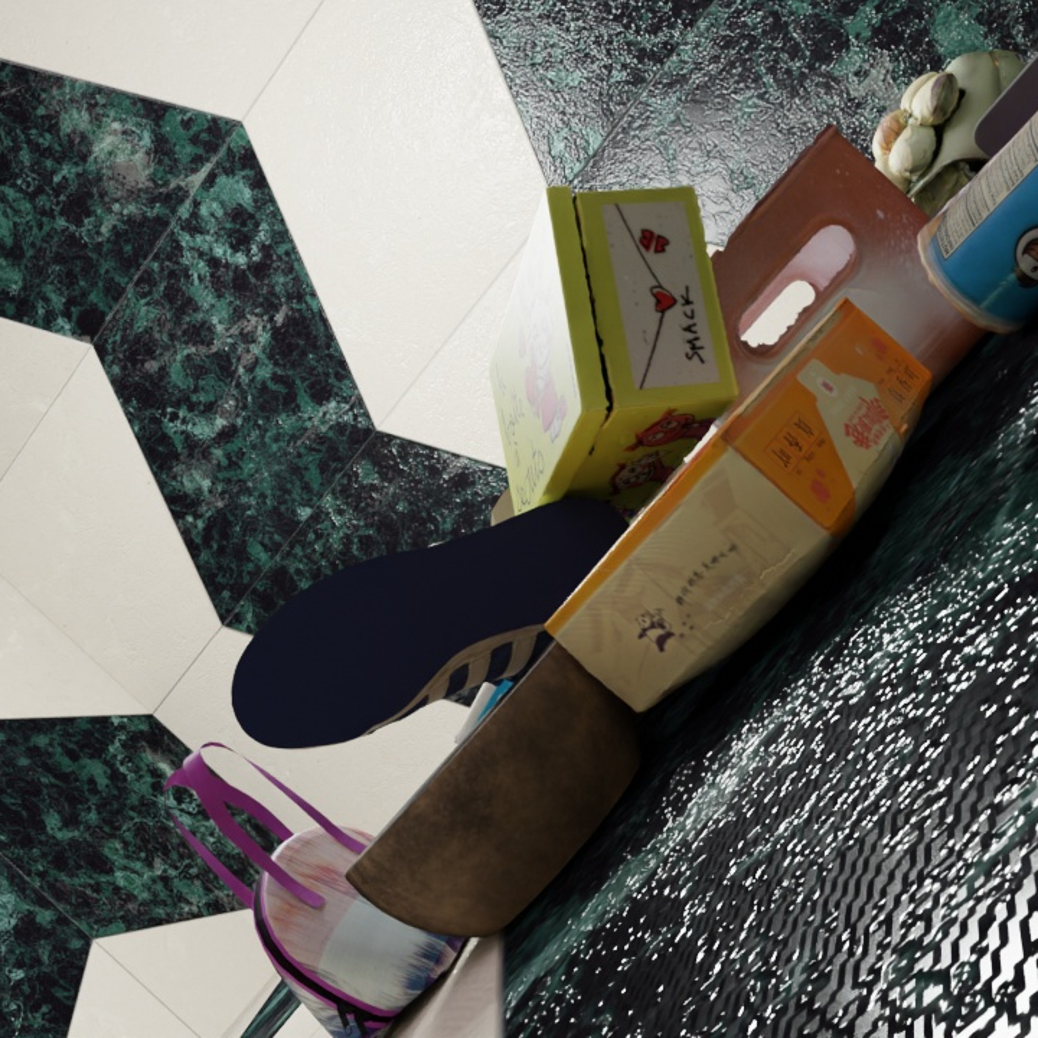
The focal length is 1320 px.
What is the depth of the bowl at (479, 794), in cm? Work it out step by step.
Edge pixels: (612, 694), (404, 923)
Real span ≈ 15.2 cm
Span in pixels = √((612 − 404)² + (923 − 694)²) = 309 px
Distance = focal length × real span / span in pixels = 1320 × 15.2 / 309 = 64.9 cm
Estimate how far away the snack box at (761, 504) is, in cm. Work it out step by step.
Edge pixels: (896, 343), (600, 684)
Real span ≈ 22.1 cm
Span in pixels = √((896 − 600)² + (684 − 343)²) = 452 px
Distance = focal length × real span / span in pixels = 1320 × 22.1 / 452 = 64.5 cm
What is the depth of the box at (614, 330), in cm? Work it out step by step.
Edge pixels: (624, 190), (624, 513)
Real span ≈ 17.6 cm
Span in pixels = 513 − 190 = 323 px
Distance = focal length × real span / span in pixels = 1320 × 17.6 / 323 = 71.9 cm
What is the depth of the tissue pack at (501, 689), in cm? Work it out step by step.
Edge pixels: (616, 510), (455, 740)
Real span ≈ 18.5 cm
Span in pixels = √((616 − 455)² + (740 − 510)²) = 281 px
Distance = focal length × real span / span in pixels = 1320 × 18.5 / 281 = 86.9 cm
